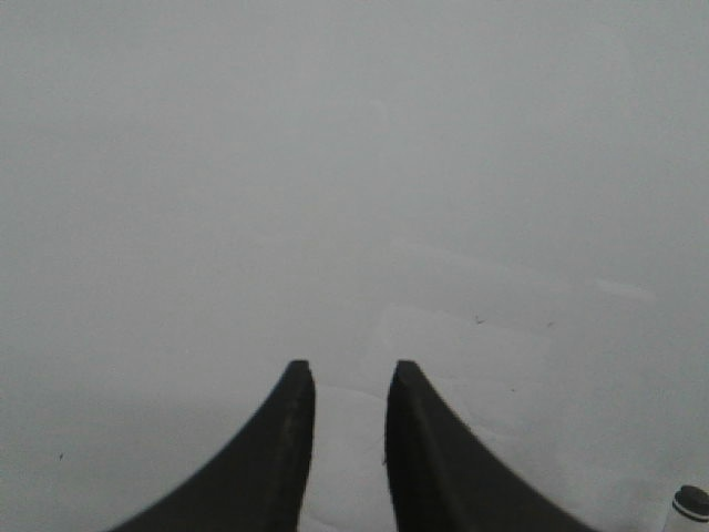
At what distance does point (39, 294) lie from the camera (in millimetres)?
244

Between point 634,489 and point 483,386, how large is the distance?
8.7cm

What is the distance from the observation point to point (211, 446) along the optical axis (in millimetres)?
249

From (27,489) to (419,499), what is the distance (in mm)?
240

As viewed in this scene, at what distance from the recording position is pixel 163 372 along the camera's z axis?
0.24 metres

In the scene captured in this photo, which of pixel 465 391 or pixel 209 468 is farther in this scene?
pixel 465 391

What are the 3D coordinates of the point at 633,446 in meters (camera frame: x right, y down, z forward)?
(0.126, 0.092, 0.251)

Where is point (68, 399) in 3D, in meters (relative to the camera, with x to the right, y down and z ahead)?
(-0.128, 0.069, 0.245)

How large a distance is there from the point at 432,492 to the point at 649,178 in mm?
219

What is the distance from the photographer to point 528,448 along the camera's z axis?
0.827ft

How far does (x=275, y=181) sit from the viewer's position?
24.2 centimetres

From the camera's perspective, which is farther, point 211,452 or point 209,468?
point 211,452

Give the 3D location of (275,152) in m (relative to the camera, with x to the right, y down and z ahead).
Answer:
(-0.035, -0.040, 0.242)

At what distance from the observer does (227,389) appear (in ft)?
0.81

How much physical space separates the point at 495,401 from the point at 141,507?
0.17 m

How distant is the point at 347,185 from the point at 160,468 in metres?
0.15

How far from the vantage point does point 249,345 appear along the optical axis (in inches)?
9.75

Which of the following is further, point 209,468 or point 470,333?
point 470,333

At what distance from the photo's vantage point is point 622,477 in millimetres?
255

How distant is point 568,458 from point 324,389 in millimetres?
117

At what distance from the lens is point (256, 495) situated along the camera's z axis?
0.07 metres
